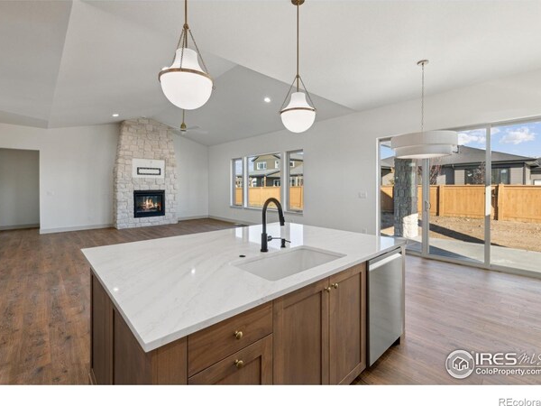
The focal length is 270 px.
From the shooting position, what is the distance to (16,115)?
5.66 meters

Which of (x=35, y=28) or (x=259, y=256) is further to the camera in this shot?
(x=35, y=28)

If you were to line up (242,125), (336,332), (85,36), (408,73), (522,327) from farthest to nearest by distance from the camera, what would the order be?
(242,125)
(408,73)
(85,36)
(522,327)
(336,332)

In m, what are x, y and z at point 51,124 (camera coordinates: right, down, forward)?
(-5.45, -1.94, 6.74)

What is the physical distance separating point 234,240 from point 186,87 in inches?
47.6

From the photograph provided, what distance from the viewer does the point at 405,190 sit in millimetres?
5093

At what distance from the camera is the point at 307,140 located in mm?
6678

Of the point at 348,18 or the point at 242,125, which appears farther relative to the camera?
the point at 242,125

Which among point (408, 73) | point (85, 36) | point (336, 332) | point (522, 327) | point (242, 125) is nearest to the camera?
point (336, 332)

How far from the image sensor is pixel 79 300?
3.10 meters

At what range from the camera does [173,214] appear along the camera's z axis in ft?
29.6

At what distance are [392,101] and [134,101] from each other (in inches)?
210

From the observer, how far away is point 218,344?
99cm

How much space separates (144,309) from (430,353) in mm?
2188

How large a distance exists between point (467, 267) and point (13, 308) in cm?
595

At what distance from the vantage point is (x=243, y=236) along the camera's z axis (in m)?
2.36

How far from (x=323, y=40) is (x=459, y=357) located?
3138mm

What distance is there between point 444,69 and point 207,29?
300 cm

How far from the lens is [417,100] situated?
4699mm

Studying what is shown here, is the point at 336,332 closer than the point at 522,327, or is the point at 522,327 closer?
the point at 336,332

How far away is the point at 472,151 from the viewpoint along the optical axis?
429 centimetres

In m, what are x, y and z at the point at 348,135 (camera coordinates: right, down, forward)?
(1.65, -1.42, 5.80)

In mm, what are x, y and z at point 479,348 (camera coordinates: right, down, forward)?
(1653, 1154, 2182)
